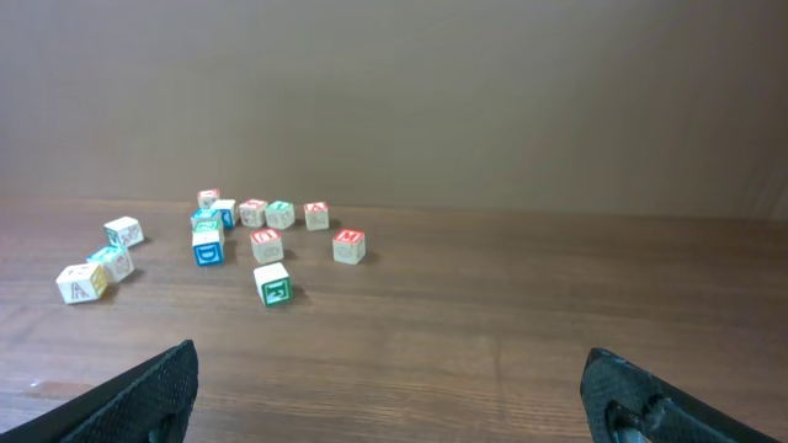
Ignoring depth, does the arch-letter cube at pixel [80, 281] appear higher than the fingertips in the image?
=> yes
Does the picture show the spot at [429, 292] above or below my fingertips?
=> above
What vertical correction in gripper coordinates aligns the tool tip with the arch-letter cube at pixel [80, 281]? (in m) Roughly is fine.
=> 0.15 down
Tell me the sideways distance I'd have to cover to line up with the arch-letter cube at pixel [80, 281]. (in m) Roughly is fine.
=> 0.32 to the left
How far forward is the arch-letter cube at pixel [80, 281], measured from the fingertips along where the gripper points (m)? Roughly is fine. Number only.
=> 0.27
